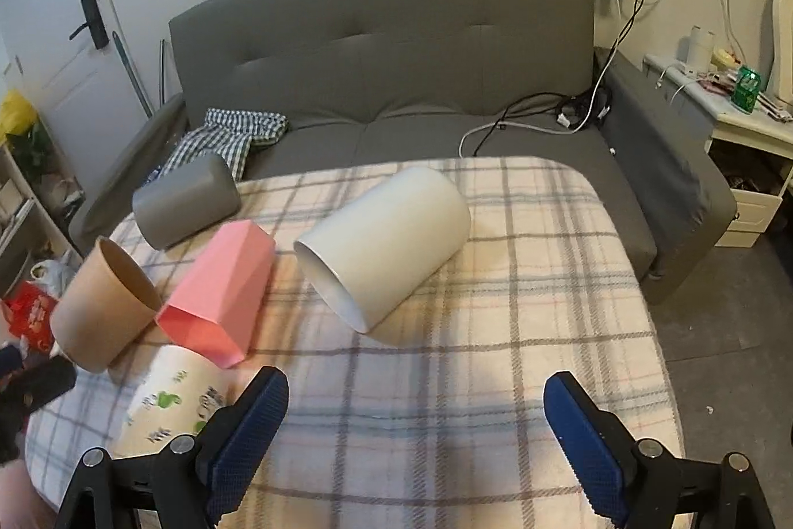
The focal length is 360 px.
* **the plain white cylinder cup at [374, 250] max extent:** 5 inches
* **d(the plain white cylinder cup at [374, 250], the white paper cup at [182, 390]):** 5 inches
